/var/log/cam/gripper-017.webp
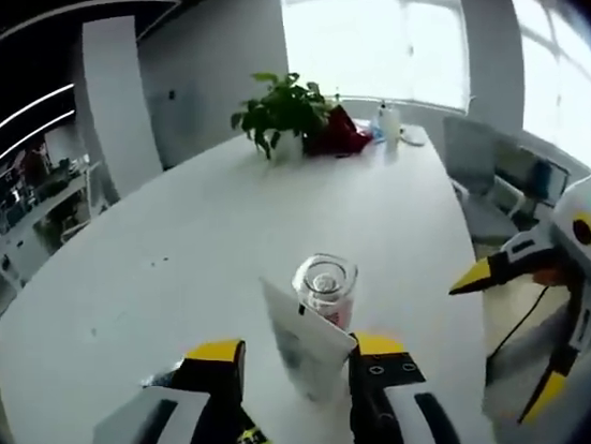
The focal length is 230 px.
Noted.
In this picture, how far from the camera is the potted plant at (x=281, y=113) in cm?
72.6 cm.

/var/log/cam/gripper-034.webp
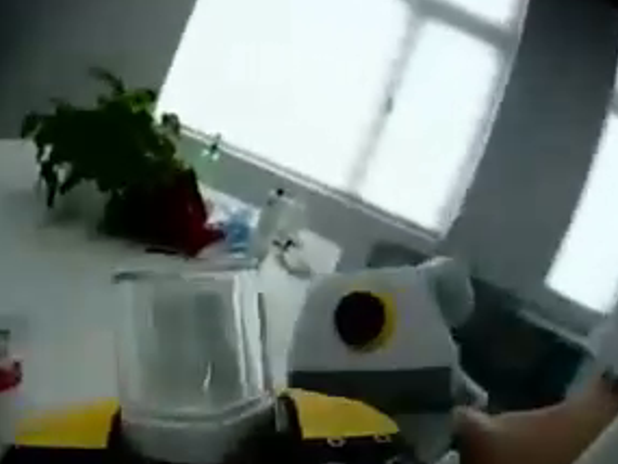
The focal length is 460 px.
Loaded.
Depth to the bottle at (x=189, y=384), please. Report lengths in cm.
9.0 cm.

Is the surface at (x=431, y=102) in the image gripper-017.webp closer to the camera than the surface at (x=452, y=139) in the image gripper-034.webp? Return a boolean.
True

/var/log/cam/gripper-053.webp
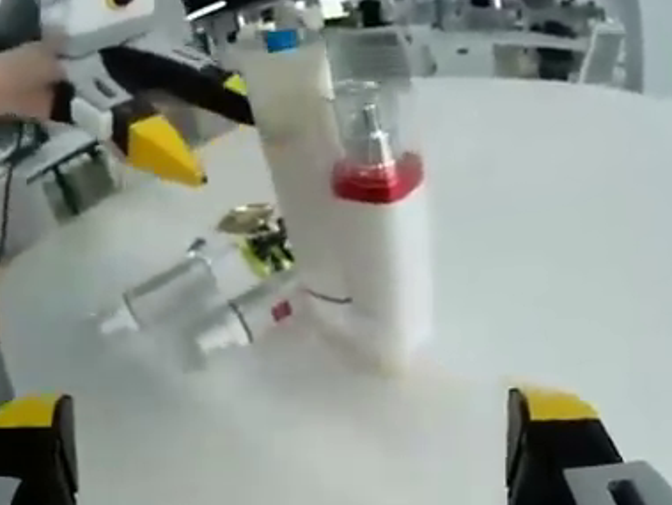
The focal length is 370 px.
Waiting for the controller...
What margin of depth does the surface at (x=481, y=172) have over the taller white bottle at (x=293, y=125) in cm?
25.9 cm.

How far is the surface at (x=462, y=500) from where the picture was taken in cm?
15.2 cm.

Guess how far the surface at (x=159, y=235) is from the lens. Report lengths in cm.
46.1 cm.

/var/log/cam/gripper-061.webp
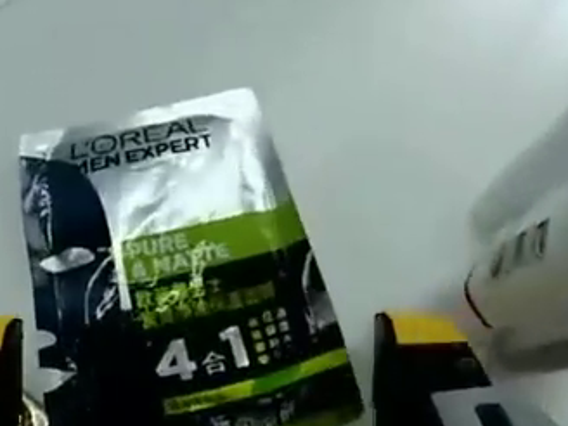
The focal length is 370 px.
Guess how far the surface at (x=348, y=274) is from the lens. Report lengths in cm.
15.5 cm.

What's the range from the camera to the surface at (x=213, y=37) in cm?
19.3 cm.

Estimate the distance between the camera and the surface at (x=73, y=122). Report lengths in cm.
15.7 cm.

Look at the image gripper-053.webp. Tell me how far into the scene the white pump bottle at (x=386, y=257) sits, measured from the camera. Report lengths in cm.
17.8 cm.

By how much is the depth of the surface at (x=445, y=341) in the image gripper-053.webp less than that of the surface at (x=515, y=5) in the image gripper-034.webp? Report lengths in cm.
195.7 cm.

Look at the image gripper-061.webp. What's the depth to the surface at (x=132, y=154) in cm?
15.4 cm.

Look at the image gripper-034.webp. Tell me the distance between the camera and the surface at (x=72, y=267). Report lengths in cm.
75.8 cm.

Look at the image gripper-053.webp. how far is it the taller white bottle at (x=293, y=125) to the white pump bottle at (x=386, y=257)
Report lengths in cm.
8.2 cm.

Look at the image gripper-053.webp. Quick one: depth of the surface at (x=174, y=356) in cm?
27.0 cm.

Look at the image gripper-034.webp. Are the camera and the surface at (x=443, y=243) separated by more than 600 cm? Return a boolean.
False

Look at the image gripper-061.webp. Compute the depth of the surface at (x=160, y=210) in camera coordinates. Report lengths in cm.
14.7 cm.

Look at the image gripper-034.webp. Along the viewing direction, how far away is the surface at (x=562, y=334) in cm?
206.4 cm.

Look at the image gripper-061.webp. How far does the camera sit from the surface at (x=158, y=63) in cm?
18.0 cm.

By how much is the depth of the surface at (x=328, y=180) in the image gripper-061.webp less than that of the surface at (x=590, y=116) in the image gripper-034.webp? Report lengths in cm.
204.9 cm.

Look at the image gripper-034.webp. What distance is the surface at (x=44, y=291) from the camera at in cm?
63.5 cm.

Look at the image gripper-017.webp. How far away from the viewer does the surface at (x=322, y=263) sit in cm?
15.3 cm.

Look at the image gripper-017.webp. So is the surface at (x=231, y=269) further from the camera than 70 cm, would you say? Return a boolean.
False

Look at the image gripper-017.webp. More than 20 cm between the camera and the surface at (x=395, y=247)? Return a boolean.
True

